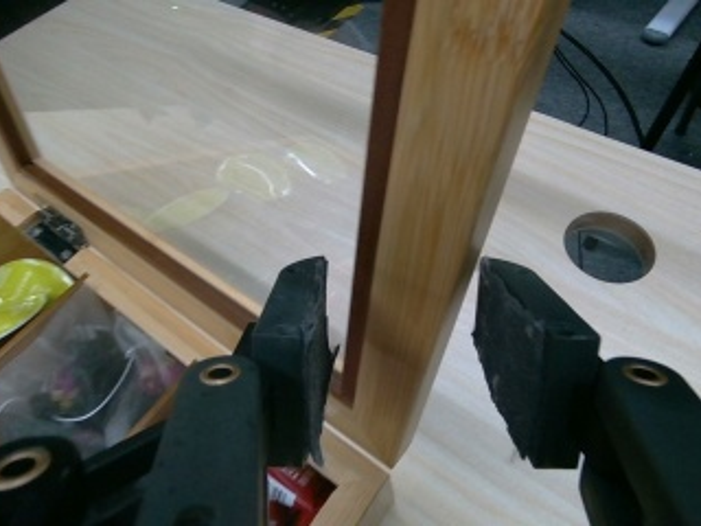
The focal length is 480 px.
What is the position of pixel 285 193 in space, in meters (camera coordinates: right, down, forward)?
(-0.042, -0.046, 0.317)

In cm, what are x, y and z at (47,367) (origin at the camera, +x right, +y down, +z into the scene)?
(-11.6, 4.0, 18.3)

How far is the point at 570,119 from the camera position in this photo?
1208 mm

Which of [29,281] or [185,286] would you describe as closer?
[185,286]

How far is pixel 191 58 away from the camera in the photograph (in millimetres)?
411

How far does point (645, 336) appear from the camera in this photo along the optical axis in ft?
0.793

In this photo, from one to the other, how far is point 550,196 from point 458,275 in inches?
9.62

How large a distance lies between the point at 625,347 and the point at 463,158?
0.221 metres

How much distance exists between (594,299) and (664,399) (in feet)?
0.706

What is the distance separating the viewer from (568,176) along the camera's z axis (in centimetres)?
30.3

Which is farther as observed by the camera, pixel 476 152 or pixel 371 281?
pixel 371 281

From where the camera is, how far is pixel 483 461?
218 millimetres

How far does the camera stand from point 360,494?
0.485ft

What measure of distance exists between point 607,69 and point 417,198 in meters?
1.489

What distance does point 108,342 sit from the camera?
0.194m

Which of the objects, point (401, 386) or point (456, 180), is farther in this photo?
point (401, 386)

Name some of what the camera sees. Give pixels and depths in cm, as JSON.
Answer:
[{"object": "tea box lid", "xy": [452, 165], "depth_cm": 6.8}]

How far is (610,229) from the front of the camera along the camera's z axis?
28.1cm
